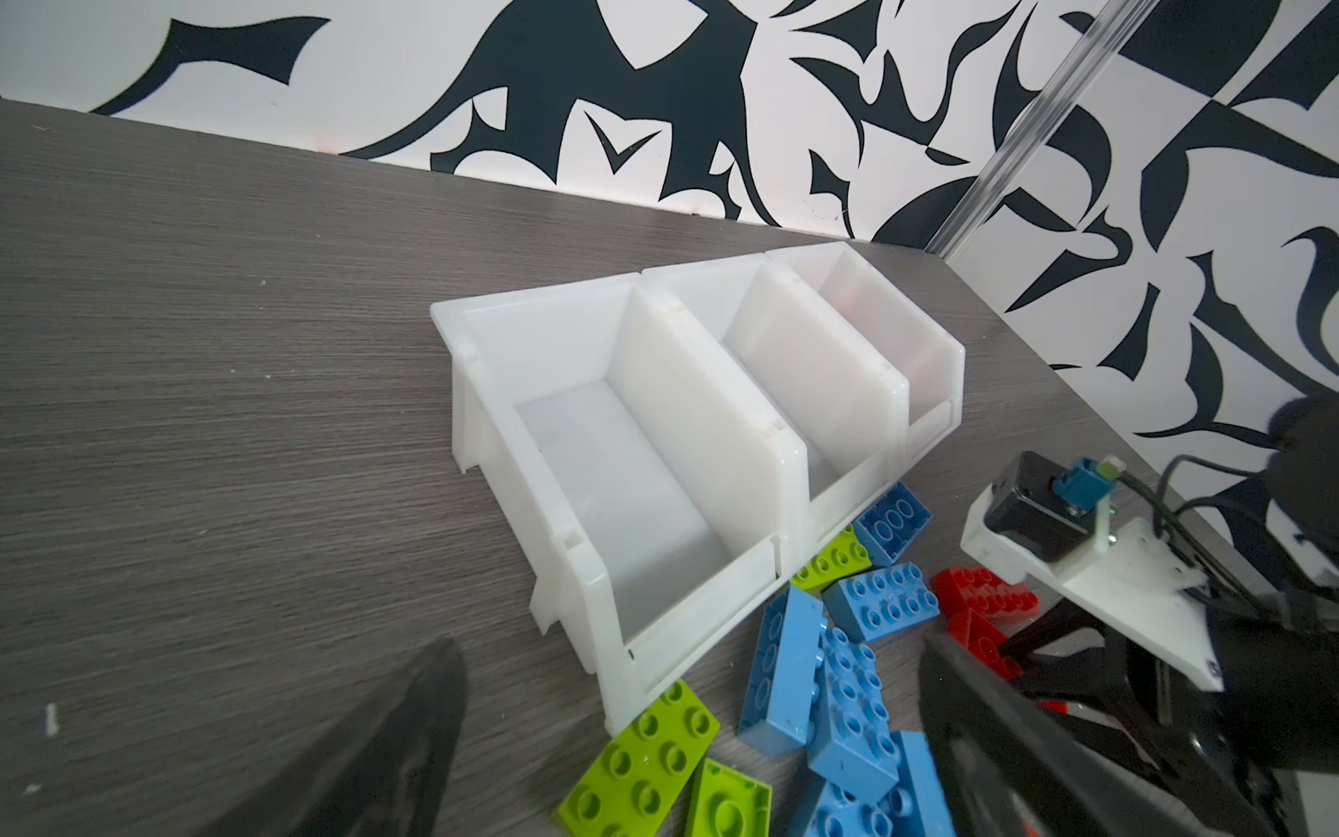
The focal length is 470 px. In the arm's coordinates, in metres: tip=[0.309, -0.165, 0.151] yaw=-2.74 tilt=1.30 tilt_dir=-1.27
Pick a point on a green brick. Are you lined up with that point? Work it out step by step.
Green brick: pixel (621, 800)
Where the gripper would land if lowered vertically: (573, 787)
Gap right in the picture ≈ 0.019 m
Gap up in the picture ≈ -0.002 m
Picture right, in the arm's axes = (cos(yaw), sin(yaw)) = (cos(-2.74), sin(-2.74)) = (-0.920, -0.391)
Picture up, in the arm's axes = (-sin(yaw), cos(yaw)) = (0.391, -0.920)
Move = gap right · picture right + gap up · picture up = 0.019 · (-0.920, -0.391) + (-0.002) · (0.391, -0.920) = (-0.018, -0.006) m
Goal = tip + move = (0.309, -0.165) + (-0.018, -0.006) = (0.291, -0.171) m
Length of the move = √((-0.018)² + (-0.006)²) = 0.019 m
Lined up (within 0.02 m)? 0.019 < 0.02, so yes
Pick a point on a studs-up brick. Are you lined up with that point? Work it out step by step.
Studs-up brick: pixel (876, 602)
Where the gripper would land if lowered vertically: (573, 787)
Gap right in the picture ≈ 0.164 m
Gap up in the picture ≈ 0.089 m
Picture right, in the arm's axes = (cos(yaw), sin(yaw)) = (cos(-2.74), sin(-2.74)) = (-0.920, -0.391)
Picture up, in the arm's axes = (-sin(yaw), cos(yaw)) = (0.391, -0.920)
Move = gap right · picture right + gap up · picture up = 0.164 · (-0.920, -0.391) + 0.089 · (0.391, -0.920) = (-0.116, -0.146) m
Goal = tip + move = (0.309, -0.165) + (-0.116, -0.146) = (0.193, -0.311) m
Length of the move = √((-0.116)² + (-0.146)²) = 0.186 m
Lined up (within 0.02 m)? 0.186 ≥ 0.02, so no
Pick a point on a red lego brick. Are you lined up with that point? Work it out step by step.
Red lego brick: pixel (969, 588)
Where the gripper would land if lowered vertically: (573, 787)
Gap right in the picture ≈ 0.242 m
Gap up in the picture ≈ 0.108 m
Picture right, in the arm's axes = (cos(yaw), sin(yaw)) = (cos(-2.74), sin(-2.74)) = (-0.920, -0.391)
Picture up, in the arm's axes = (-sin(yaw), cos(yaw)) = (0.391, -0.920)
Move = gap right · picture right + gap up · picture up = 0.242 · (-0.920, -0.391) + 0.108 · (0.391, -0.920) = (-0.180, -0.194) m
Goal = tip + move = (0.309, -0.165) + (-0.180, -0.194) = (0.129, -0.359) m
Length of the move = √((-0.180)² + (-0.194)²) = 0.265 m
Lined up (within 0.02 m)? 0.265 ≥ 0.02, so no
